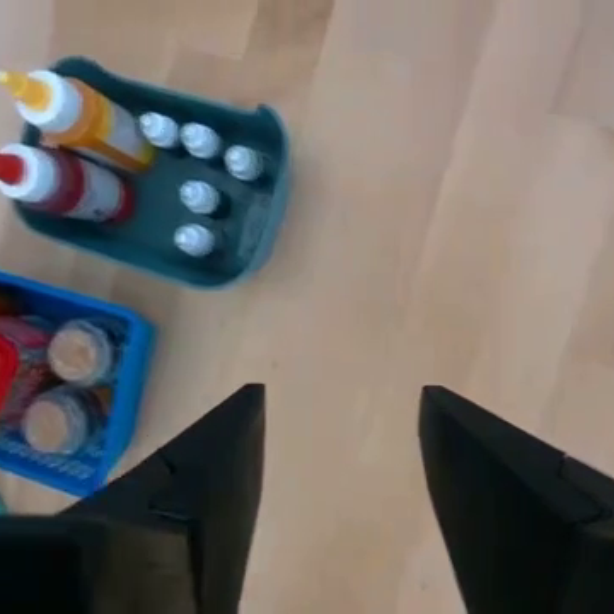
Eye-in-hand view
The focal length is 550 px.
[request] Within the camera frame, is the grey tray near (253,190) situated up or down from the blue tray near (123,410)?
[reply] up
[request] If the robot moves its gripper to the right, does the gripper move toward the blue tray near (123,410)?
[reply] no
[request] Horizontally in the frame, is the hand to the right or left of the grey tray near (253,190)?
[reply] right
